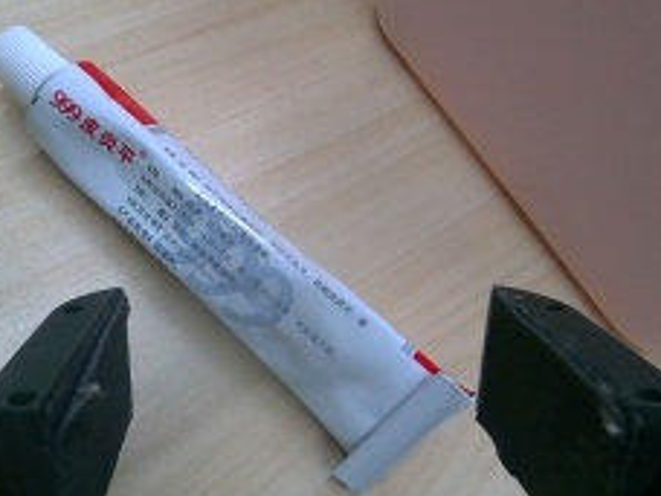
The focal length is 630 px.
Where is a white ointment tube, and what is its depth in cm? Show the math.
Location: (375, 390)
Endpoints: (0, 34), (412, 446)
Size in pixels = sqrt((412 - 0)^2 + (446 - 34)^2) = 583 px
Actual size ≈ 12.8 cm
Depth = focal length * actual size / size in pixels = 630 * 12.8 / 583 = 13.8 cm
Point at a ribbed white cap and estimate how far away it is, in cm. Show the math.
Location: (21, 59)
Endpoints: (1, 83), (42, 39)
Size in pixels = sqrt((42 - 1)^2 + (83 - 39)^2) = 60 px
Actual size ≈ 1.4 cm
Depth = focal length * actual size / size in pixels = 630 * 1.4 / 60 = 14.7 cm
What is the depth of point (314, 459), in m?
0.14
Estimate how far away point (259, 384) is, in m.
0.15
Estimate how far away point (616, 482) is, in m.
0.07
